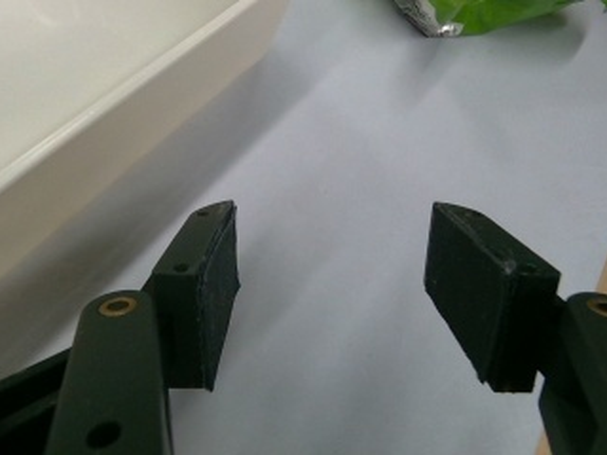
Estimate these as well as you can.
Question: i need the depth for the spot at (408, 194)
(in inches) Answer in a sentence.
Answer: The spot at (408, 194) lies at roughly 6.4 inches from the camera.

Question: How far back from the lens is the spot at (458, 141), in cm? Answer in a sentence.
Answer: Seen from the camera, the spot at (458, 141) lies at a depth of 17.9 centimeters.

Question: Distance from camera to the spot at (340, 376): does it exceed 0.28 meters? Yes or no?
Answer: No

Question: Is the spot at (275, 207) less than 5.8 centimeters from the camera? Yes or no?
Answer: No

